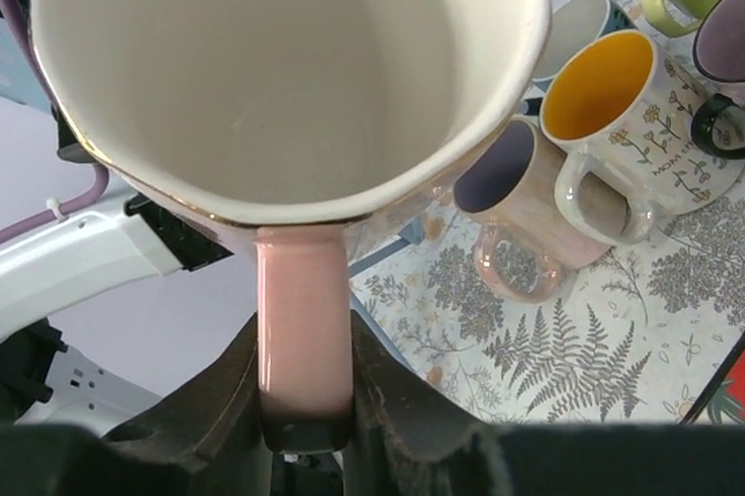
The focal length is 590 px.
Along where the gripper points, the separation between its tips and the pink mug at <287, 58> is 0.065m.
